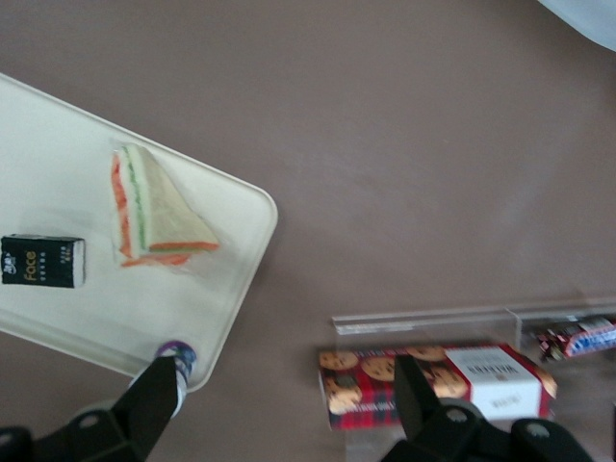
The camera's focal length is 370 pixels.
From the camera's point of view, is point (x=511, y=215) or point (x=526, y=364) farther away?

point (x=511, y=215)

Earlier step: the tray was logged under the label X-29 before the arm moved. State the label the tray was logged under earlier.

The tray was logged under the label X-29.

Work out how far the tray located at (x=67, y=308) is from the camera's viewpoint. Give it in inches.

approximately 17.1 inches

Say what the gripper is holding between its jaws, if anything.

The gripper's jaws are wide apart and it isn't holding anything between them.

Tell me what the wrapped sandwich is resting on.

The white tray.

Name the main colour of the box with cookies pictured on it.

The box with cookies pictured on it is mainly red.

